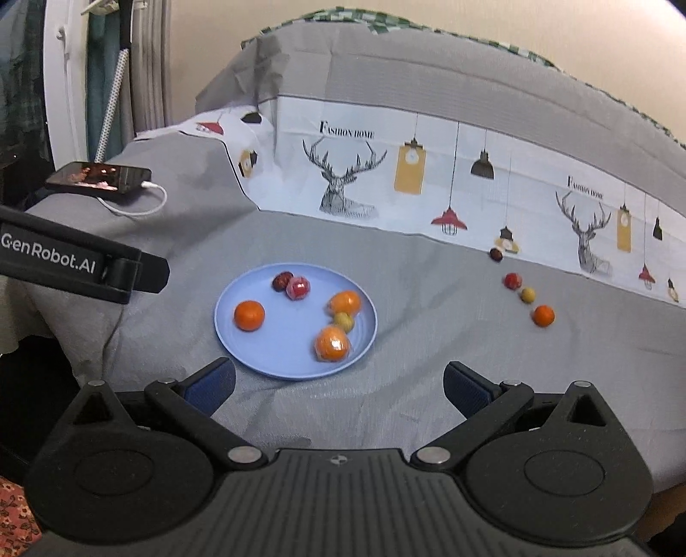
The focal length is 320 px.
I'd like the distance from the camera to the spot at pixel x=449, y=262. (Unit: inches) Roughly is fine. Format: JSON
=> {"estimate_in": 22}
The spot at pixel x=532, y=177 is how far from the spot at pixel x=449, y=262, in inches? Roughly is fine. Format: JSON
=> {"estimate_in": 14}
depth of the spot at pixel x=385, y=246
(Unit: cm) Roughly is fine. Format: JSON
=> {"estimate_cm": 59}
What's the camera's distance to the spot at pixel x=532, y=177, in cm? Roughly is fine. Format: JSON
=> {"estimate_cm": 64}
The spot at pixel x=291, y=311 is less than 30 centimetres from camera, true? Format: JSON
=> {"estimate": false}
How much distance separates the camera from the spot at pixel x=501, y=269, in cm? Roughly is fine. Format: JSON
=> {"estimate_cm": 56}
